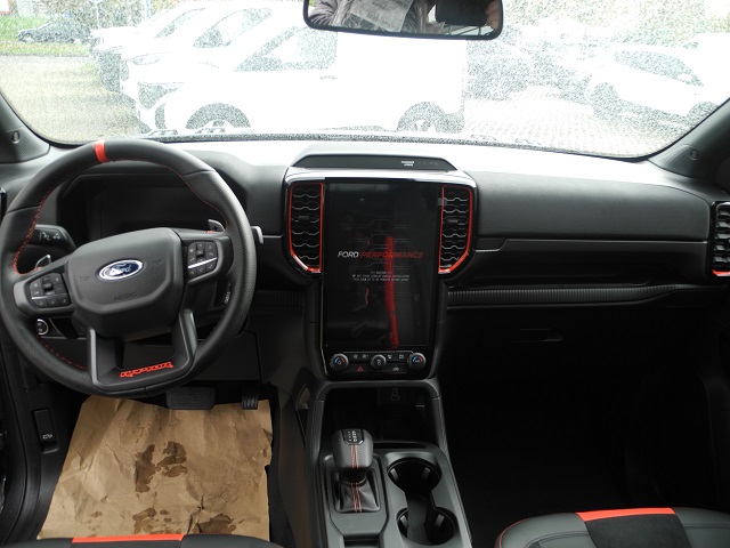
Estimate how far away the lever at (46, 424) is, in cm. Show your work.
Opposite edges: (41, 409), (49, 444)
Actual size ~ 7.0 cm
Apparent size = sqrt((49 - 41)**2 + (444 - 409)**2) = 36 px
Focal length ~ 590 px
Distance = focal length * actual size / apparent size = 590 * 7.0 / 36 = 114.7 cm
